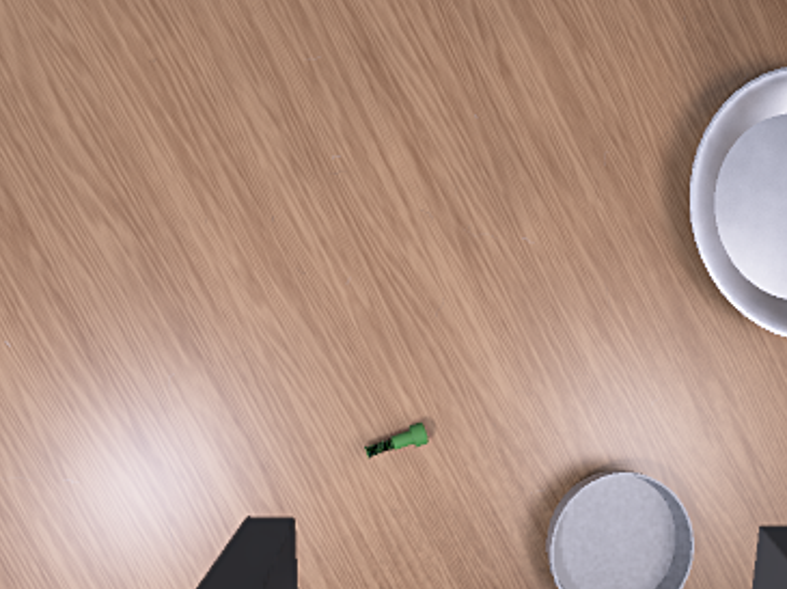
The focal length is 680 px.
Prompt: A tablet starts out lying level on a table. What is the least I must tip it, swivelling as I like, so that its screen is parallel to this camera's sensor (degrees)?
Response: 5

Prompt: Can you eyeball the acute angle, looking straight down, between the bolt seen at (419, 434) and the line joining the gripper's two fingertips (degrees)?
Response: 18

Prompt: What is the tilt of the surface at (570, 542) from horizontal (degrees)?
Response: 0

